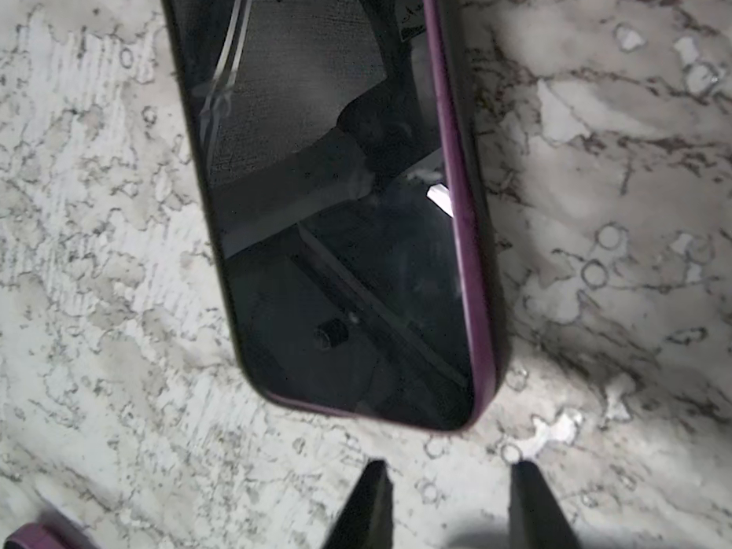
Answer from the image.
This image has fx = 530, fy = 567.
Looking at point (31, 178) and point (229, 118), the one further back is point (31, 178).
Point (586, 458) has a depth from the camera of 117 mm.
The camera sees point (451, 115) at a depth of 94 mm.
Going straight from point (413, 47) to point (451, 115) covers 14 mm.
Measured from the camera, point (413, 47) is 93 mm away.
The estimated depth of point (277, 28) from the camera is 108 mm.
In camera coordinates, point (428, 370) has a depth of 111 mm.
